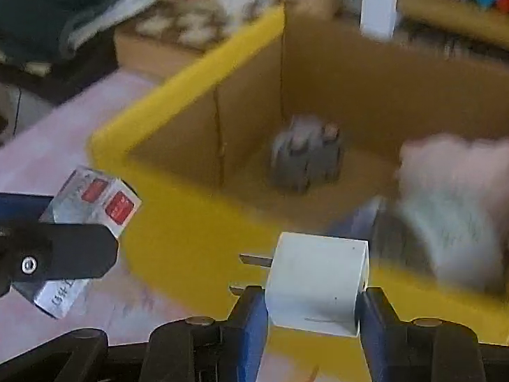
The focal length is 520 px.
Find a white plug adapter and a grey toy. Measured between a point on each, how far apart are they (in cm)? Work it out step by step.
White plug adapter: pixel (319, 281), depth ~ 13.9 cm
Grey toy: pixel (307, 155), depth ~ 40.0 cm
Offset in the image plane ~ 4.4 cm
Depth offset = 40.0 - 13.9 = 26.1 cm
Straight-line distance = sqrt(offset in the image plane**2 + depth offset**2) = sqrt(4.4**2 + 26.1**2) = 26.5 cm
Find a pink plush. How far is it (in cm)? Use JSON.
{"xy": [468, 158], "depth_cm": 34.3}
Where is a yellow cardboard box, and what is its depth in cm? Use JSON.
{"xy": [181, 228], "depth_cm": 27.1}
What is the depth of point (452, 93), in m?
0.382
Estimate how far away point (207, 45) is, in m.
0.510
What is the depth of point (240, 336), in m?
0.100
